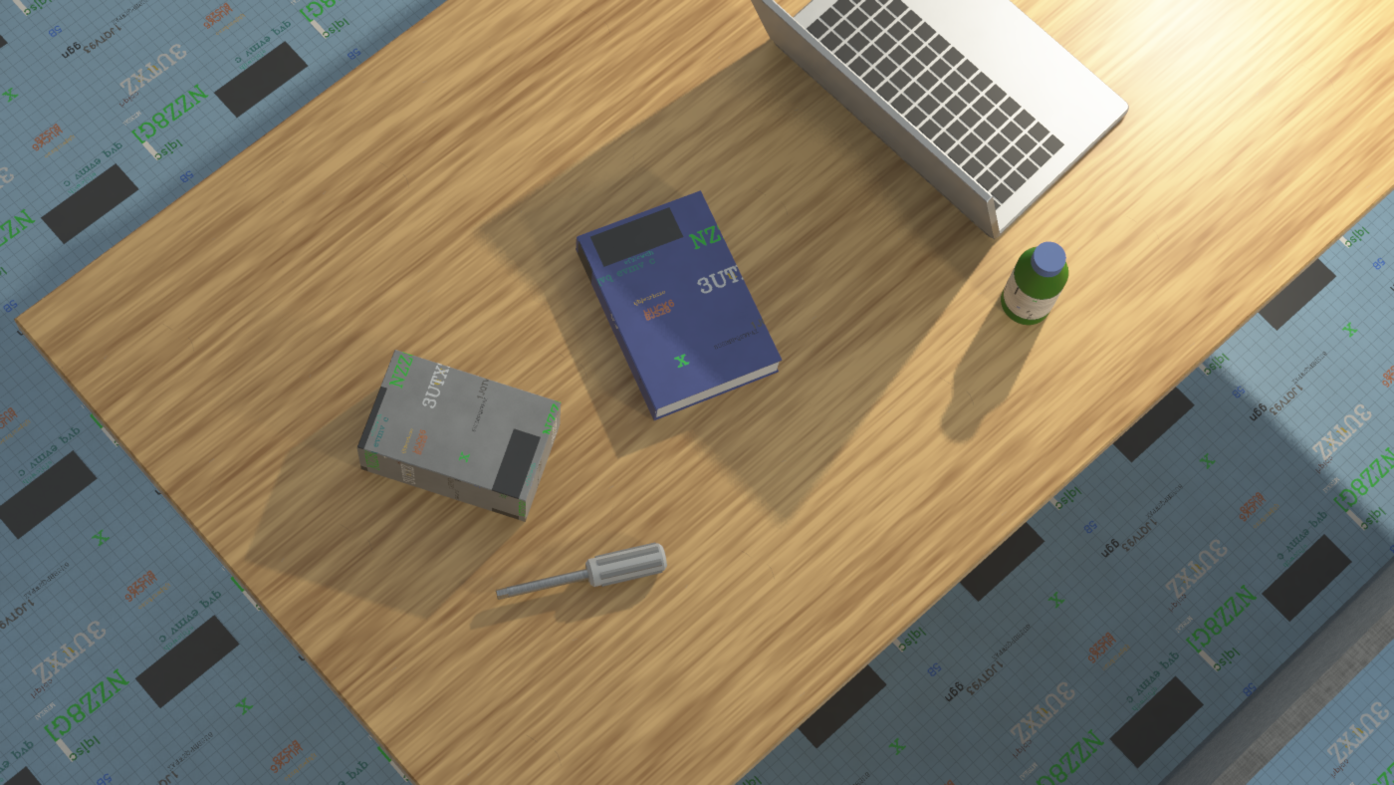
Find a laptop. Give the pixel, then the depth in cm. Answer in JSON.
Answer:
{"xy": [955, 93], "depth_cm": 228.6}

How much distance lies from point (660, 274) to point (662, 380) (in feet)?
0.346

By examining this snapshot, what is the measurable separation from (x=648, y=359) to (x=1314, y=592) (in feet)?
3.448

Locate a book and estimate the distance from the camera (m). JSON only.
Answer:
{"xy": [677, 305], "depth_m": 2.167}

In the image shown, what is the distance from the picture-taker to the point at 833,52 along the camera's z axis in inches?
90.25

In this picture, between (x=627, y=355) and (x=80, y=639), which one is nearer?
(x=627, y=355)

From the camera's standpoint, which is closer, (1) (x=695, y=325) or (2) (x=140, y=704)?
(1) (x=695, y=325)

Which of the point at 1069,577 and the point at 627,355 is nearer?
the point at 627,355

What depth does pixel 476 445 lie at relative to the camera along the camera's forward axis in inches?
81.52

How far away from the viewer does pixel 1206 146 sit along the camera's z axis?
2.299 m

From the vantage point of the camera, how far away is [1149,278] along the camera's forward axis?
2.245 meters

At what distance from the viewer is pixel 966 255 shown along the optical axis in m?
2.239

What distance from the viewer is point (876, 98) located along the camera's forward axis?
2.084 metres

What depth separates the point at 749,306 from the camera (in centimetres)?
217.2

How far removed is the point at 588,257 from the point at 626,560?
29.5 centimetres

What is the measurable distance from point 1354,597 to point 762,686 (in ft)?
3.125

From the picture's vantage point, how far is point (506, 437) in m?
2.075

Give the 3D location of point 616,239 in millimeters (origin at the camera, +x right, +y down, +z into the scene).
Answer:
(-75, -144, 2185)

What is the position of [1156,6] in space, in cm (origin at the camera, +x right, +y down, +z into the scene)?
(46.5, -39.0, 235.1)
